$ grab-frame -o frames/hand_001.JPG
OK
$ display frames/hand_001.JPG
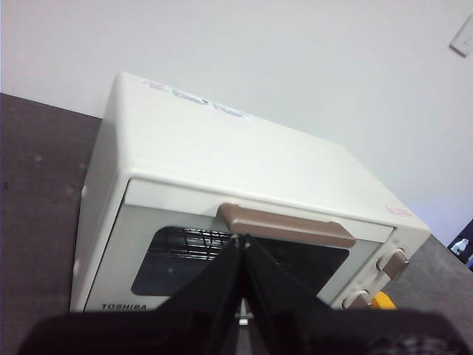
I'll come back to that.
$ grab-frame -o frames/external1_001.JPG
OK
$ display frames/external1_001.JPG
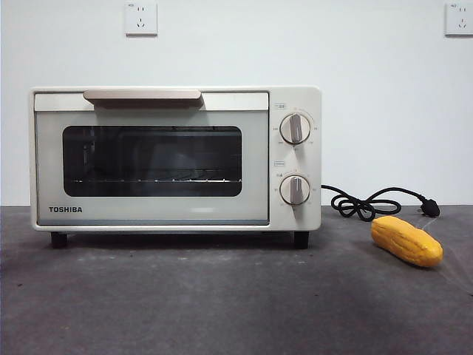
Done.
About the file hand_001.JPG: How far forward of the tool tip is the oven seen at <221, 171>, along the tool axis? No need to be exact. approx. 16 cm
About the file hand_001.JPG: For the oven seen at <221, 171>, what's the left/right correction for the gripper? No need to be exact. 2 cm left
